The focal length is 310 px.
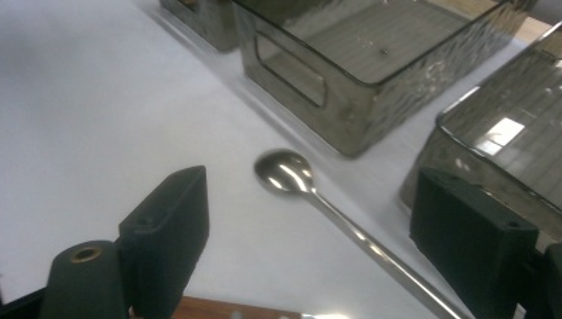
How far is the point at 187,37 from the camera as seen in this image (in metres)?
0.351

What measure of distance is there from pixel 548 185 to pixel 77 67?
438mm

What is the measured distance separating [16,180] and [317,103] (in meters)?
0.244

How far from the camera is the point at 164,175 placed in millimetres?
241

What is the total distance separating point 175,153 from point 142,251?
0.660 ft

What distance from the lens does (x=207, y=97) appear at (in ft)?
0.962

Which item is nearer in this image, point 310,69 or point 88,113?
point 310,69

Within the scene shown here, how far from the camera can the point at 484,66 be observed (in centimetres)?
30.9

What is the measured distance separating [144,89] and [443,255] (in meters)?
0.298

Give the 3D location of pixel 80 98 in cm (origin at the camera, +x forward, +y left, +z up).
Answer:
(29.6, 19.3, 5.8)

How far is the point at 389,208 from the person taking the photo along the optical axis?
0.220 metres

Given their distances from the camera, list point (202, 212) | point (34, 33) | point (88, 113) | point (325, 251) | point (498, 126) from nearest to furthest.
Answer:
point (202, 212) < point (325, 251) < point (498, 126) < point (88, 113) < point (34, 33)

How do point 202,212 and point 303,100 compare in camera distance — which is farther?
point 303,100

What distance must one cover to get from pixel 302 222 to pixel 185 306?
0.295ft

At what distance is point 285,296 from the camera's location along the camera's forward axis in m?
0.187

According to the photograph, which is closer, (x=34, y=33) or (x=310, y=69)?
(x=310, y=69)

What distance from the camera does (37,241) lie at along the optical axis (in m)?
0.211

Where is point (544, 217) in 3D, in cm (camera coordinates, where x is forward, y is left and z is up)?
(13.8, -11.8, -2.6)

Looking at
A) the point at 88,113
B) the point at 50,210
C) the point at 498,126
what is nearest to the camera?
the point at 50,210

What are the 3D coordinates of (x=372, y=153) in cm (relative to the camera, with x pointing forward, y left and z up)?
(25.0, -7.3, 0.5)

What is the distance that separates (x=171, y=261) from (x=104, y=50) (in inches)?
13.79

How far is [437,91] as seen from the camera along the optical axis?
10.71 inches

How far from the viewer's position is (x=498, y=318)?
0.227 feet
